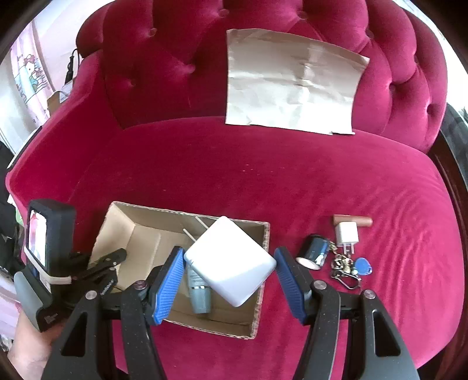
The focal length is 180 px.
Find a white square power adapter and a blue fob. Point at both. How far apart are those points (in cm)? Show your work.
White square power adapter: pixel (230, 260), depth ~ 10.6 cm
Blue fob: pixel (363, 265), depth ~ 20.1 cm
Offset across the image ~ 20.3 cm
Depth offset = 20.1 - 10.6 = 9.5 cm
Total distance = sqrt(offset across the image**2 + depth offset**2) = sqrt(20.3**2 + 9.5**2) = 22.4 cm
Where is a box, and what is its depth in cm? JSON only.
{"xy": [140, 230], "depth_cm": 26.3}
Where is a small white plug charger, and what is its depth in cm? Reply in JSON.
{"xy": [347, 235], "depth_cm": 21.1}
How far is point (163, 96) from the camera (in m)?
0.410
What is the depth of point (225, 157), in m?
0.335
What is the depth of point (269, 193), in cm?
28.4
